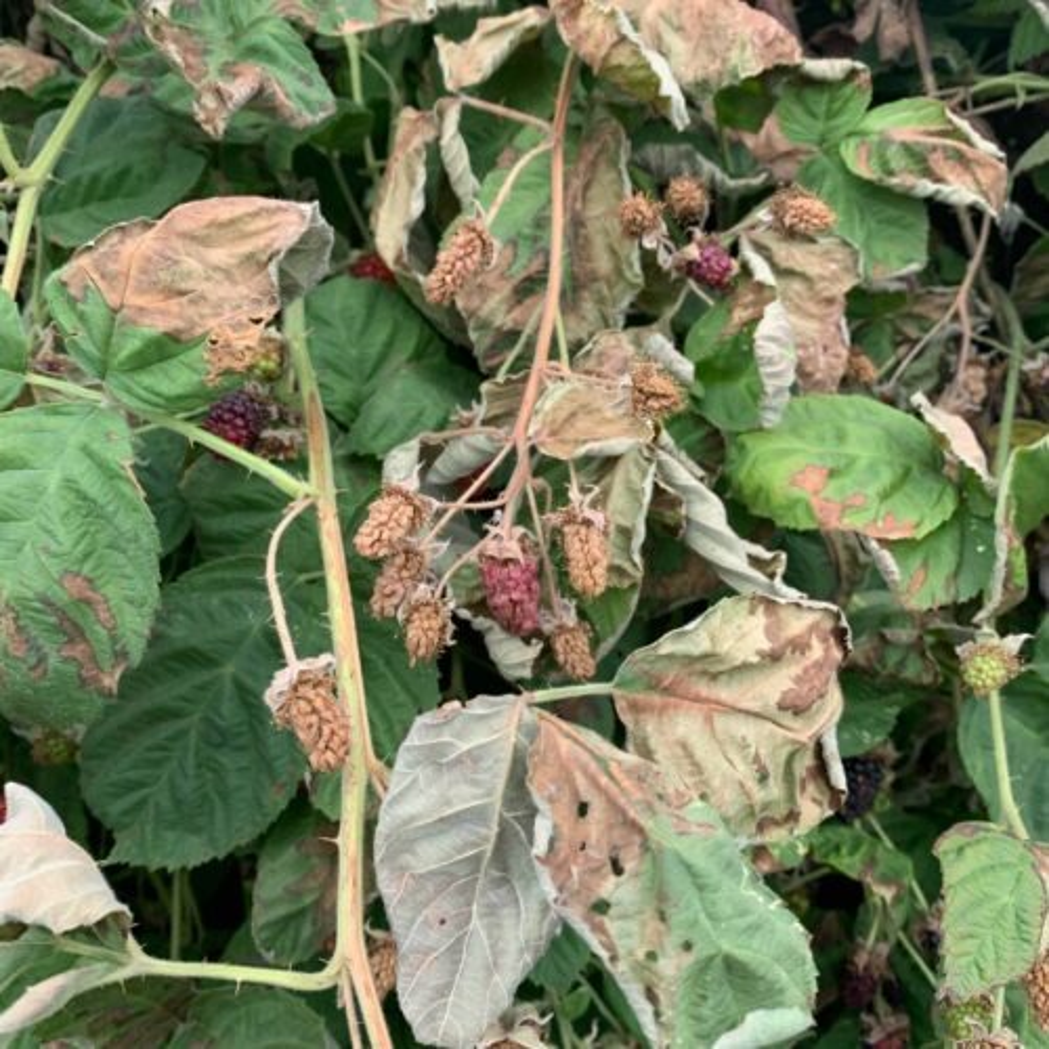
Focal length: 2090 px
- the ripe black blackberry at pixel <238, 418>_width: 1.5 centimetres
